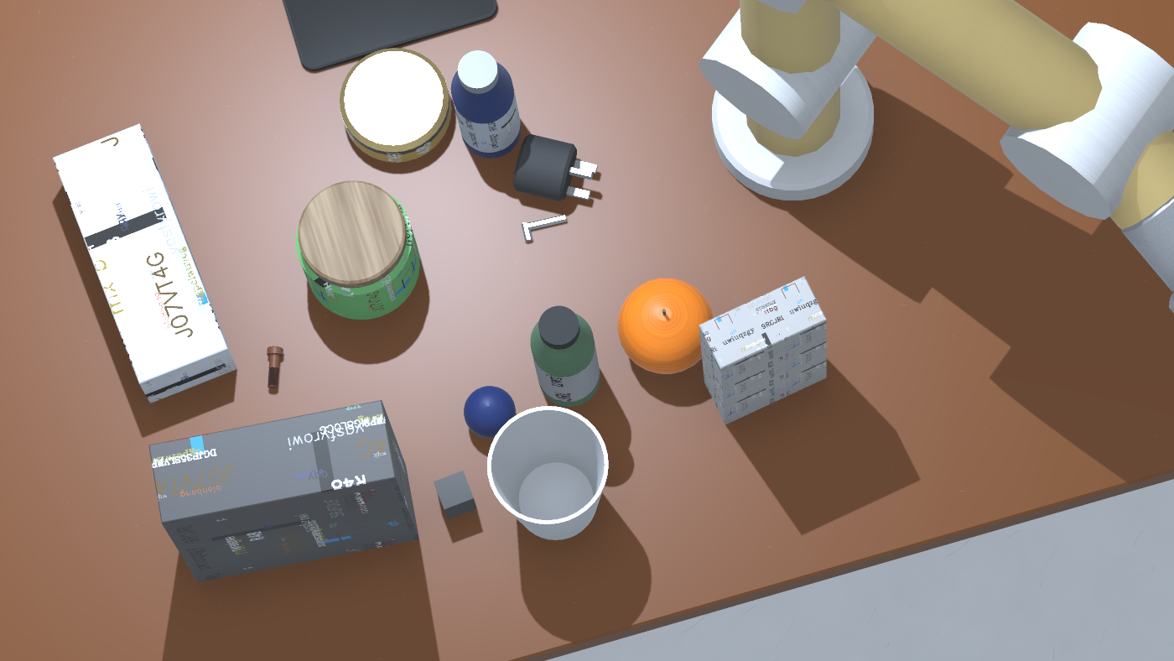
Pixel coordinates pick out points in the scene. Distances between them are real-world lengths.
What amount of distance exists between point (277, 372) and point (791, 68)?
491mm

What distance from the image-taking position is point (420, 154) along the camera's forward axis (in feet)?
11.644

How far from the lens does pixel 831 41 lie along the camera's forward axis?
3.291 meters

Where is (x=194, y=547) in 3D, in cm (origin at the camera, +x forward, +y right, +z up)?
(336.9, -29.0, -16.0)

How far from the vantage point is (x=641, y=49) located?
3572 mm

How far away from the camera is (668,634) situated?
4.365 m

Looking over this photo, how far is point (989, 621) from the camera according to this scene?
4353 mm

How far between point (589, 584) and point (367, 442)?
258 millimetres

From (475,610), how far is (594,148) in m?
0.377

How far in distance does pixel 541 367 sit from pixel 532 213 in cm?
17.6

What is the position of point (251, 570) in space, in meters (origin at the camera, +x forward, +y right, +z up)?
(3.471, -0.256, -0.183)

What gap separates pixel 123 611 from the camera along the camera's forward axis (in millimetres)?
3473

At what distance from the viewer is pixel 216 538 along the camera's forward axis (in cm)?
335.7

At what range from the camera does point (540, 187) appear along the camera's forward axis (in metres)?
3.514
